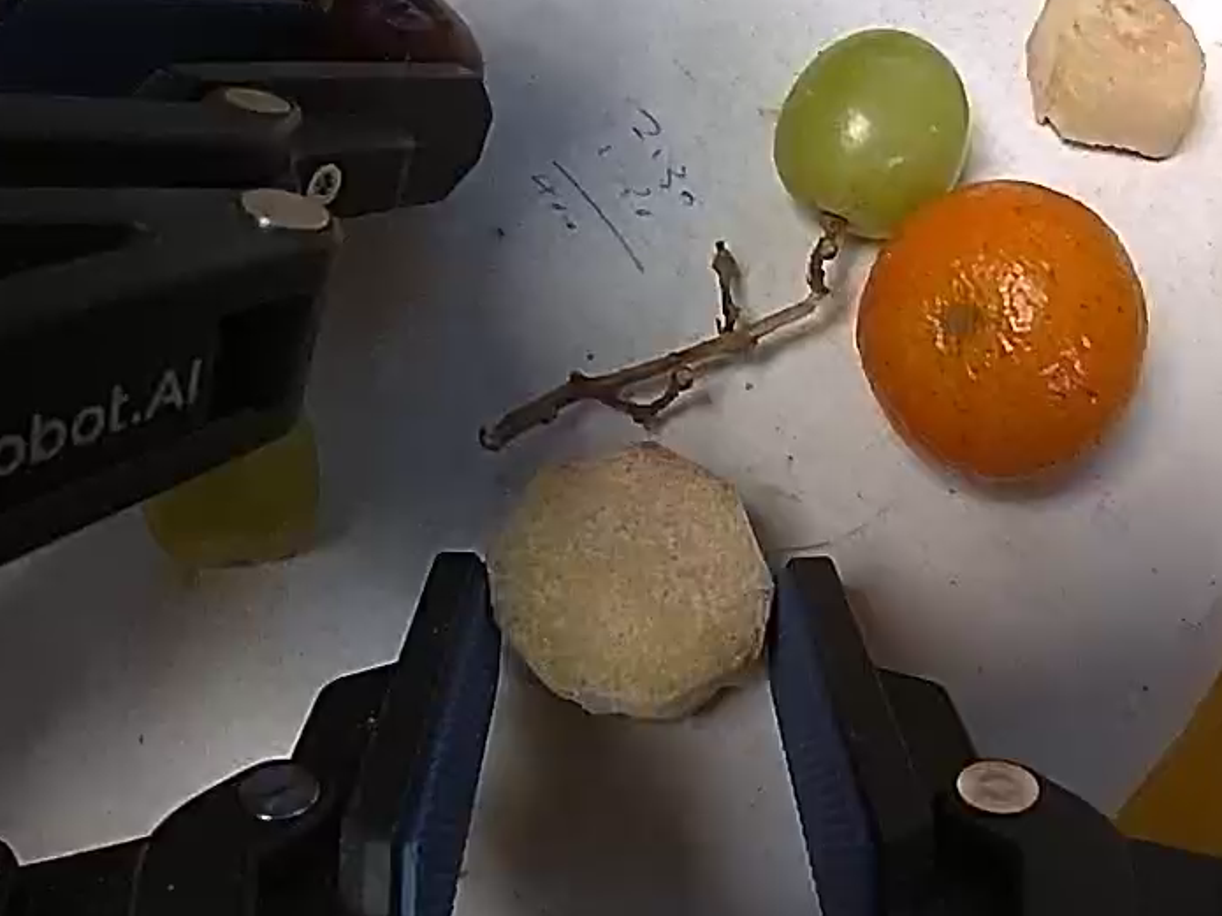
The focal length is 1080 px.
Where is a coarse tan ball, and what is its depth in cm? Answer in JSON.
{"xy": [630, 586], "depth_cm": 11.4}
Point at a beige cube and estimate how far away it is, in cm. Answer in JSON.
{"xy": [1108, 53], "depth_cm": 13.9}
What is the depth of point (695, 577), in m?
0.114
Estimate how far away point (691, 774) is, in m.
0.126
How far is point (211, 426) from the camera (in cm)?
6.8
